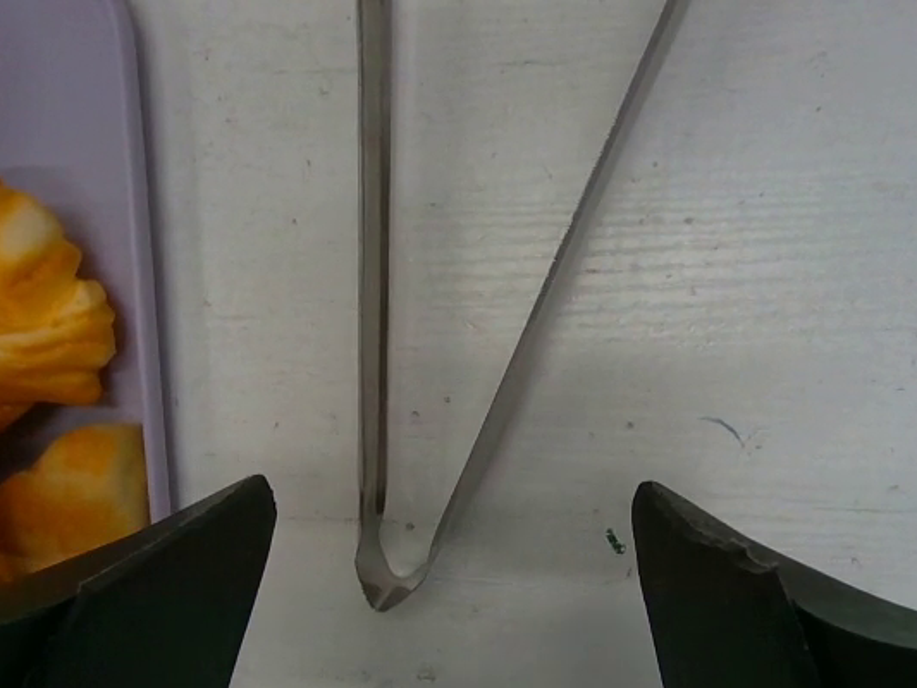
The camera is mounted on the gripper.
Prompt: The lilac tray at (49, 98) is the goal: which vertical direction on screen gets the croissant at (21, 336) there?
A. down
B. up
Response: B.

Prompt: Are the parallel jaws to the left of the croissant?
A. Yes
B. No
Response: B.

Prompt: Comparing the gripper with the lilac tray at (49, 98), is the gripper the one farther to the right?
A. No
B. Yes
Response: B.

